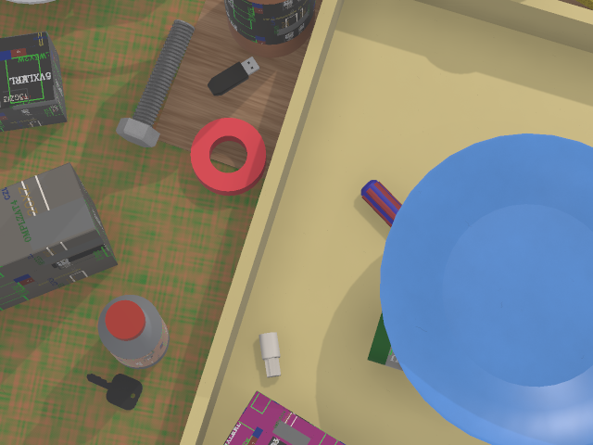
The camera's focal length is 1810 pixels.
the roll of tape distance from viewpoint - 1.52 m
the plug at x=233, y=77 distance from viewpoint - 1.54 m
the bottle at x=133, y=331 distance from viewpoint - 1.38 m
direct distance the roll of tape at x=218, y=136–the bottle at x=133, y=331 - 0.21 m
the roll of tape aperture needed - 0.06 m
